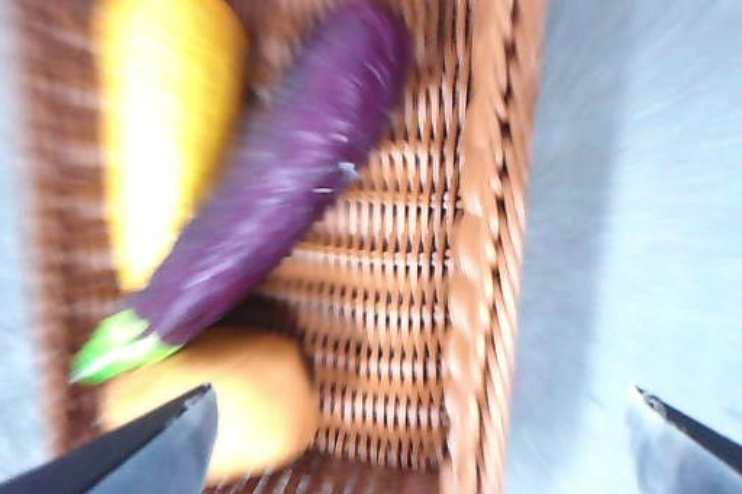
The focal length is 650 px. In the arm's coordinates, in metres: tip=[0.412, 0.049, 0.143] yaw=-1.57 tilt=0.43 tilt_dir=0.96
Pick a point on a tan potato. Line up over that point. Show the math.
Tan potato: pixel (255, 371)
Where the gripper would land: (520, 327)
Gap right in the picture ~ -0.097 m
Gap up in the picture ~ -0.024 m
Picture right, in the arm's axes = (cos(yaw), sin(yaw)) = (cos(-1.57), sin(-1.57)) = (0.001, -1.000)
Picture up, in the arm's axes = (-sin(yaw), cos(yaw)) = (1.000, 0.001)
Move = gap right * picture right + gap up * picture up = -0.097 * (0.001, -1.000) + (-0.024) * (1.000, 0.001) = (-0.024, 0.097) m
New position = tip + move = (0.412, 0.049) + (-0.024, 0.097) = (0.388, 0.146) m
Distance to move = sqrt((-0.024)**2 + 0.097**2) = 0.100 m
Lined up before the move (within 0.02 m)? 0.100 >= 0.02, so no
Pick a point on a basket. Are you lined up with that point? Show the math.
Basket: pixel (397, 293)
Where the gripper would land: (520, 327)
Gap right in the picture ~ -0.059 m
Gap up in the picture ~ 0.002 m
Picture right, in the arm's axes = (cos(yaw), sin(yaw)) = (cos(-1.57), sin(-1.57)) = (0.001, -1.000)
Picture up, in the arm's axes = (-sin(yaw), cos(yaw)) = (1.000, 0.001)
Move = gap right * picture right + gap up * picture up = -0.059 * (0.001, -1.000) + 0.002 * (1.000, 0.001) = (0.002, 0.059) m
New position = tip + move = (0.412, 0.049) + (0.002, 0.059) = (0.414, 0.108) m
Distance to move = sqrt(0.002**2 + 0.059**2) = 0.059 m
Lined up (within 0.02 m)? 0.059 >= 0.02, so no
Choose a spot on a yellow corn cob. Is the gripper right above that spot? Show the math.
Yellow corn cob: pixel (171, 42)
Where the gripper would land: (520, 327)
Gap right in the picture ~ -0.118 m
Gap up in the picture ~ 0.091 m
Picture right, in the arm's axes = (cos(yaw), sin(yaw)) = (cos(-1.57), sin(-1.57)) = (0.001, -1.000)
Picture up, in the arm's axes = (-sin(yaw), cos(yaw)) = (1.000, 0.001)
Move = gap right * picture right + gap up * picture up = -0.118 * (0.001, -1.000) + 0.091 * (1.000, 0.001) = (0.091, 0.118) m
New position = tip + move = (0.412, 0.049) + (0.091, 0.118) = (0.503, 0.167) m
Distance to move = sqrt(0.091**2 + 0.118**2) = 0.149 m
Lined up (within 0.02 m)? 0.149 >= 0.02, so no
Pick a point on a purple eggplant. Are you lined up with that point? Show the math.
Purple eggplant: pixel (303, 147)
Where the gripper would land: (520, 327)
Gap right in the picture ~ -0.068 m
Gap up in the picture ~ 0.057 m
Picture right, in the arm's axes = (cos(yaw), sin(yaw)) = (cos(-1.57), sin(-1.57)) = (0.001, -1.000)
Picture up, in the arm's axes = (-sin(yaw), cos(yaw)) = (1.000, 0.001)
Move = gap right * picture right + gap up * picture up = -0.068 * (0.001, -1.000) + 0.057 * (1.000, 0.001) = (0.057, 0.068) m
New position = tip + move = (0.412, 0.049) + (0.057, 0.068) = (0.469, 0.117) m
Distance to move = sqrt(0.057**2 + 0.068**2) = 0.089 m
Lined up (within 0.02 m)? 0.089 >= 0.02, so no
